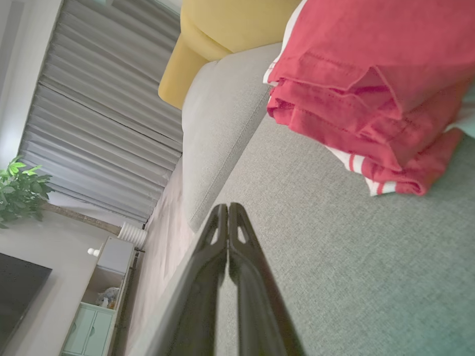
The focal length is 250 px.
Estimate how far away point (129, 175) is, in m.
3.84
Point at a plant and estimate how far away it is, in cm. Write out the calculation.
Position in the image: (17, 191)
Edge pixels: (3, 229), (27, 165)
Size in pixels = sqrt((27 - 3)^2 + (229 - 165)^2) = 68 px
Physical size: about 78.4 cm
Distance = focal length * physical size / size in pixels = 250 * 78.4 / 68 = 288.2 cm
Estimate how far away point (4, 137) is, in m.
3.28
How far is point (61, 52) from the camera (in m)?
3.05
